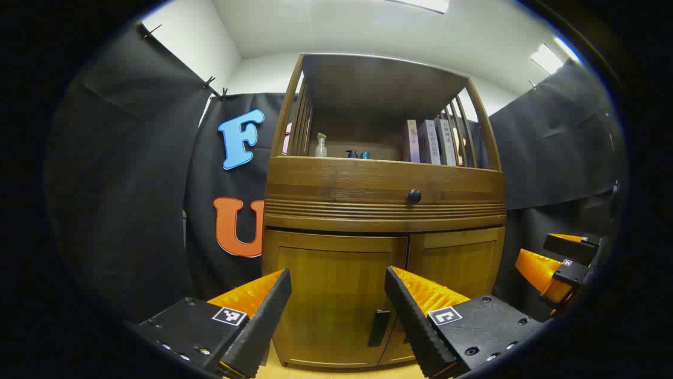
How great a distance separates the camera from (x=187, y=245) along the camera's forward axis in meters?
0.633

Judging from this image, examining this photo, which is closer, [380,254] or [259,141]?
[380,254]

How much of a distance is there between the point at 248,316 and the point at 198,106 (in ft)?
3.128

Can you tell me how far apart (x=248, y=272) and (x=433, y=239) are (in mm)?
721

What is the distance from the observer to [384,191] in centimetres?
32.7

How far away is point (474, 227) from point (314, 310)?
1.218 ft

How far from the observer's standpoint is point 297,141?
19.56 inches

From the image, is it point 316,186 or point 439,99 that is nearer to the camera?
point 316,186

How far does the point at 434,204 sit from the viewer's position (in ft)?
1.063

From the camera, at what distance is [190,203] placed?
0.650 m

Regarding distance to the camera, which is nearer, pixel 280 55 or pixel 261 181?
pixel 261 181

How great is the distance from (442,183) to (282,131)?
0.340 m

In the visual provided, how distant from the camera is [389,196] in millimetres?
326

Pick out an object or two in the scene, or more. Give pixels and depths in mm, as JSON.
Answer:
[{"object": "single round dark knob", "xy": [414, 196], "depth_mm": 322}]

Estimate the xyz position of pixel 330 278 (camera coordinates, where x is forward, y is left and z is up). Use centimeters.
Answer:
(30.1, 1.2, -17.7)

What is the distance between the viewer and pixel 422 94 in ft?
1.897

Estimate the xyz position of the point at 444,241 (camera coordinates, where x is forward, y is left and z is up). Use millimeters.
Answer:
(316, -209, -115)

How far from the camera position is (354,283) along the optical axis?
0.302 m
